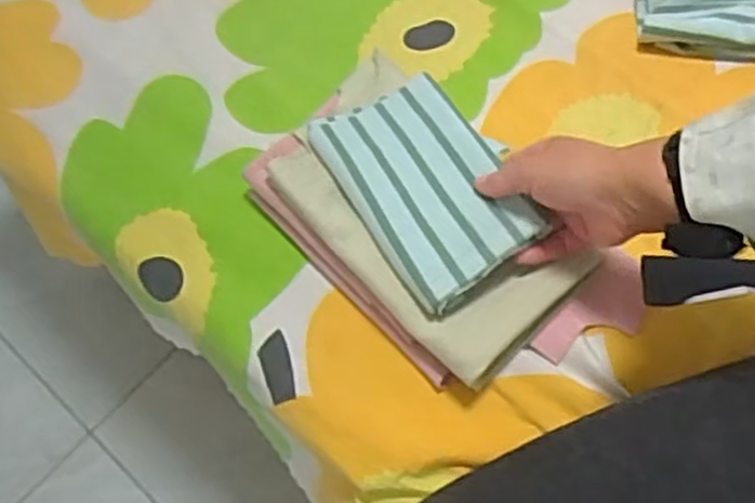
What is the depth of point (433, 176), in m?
0.579
